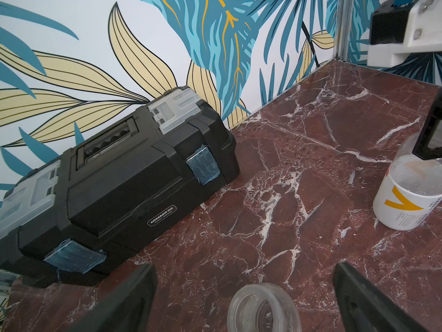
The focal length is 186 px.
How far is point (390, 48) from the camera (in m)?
0.177
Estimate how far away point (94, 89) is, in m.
0.388
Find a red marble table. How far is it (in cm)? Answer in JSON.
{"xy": [294, 144], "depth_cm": 48.1}
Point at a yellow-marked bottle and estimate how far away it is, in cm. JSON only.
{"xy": [409, 195], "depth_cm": 24.5}
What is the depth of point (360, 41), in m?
0.643
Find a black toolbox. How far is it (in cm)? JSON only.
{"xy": [117, 184], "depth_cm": 29.9}
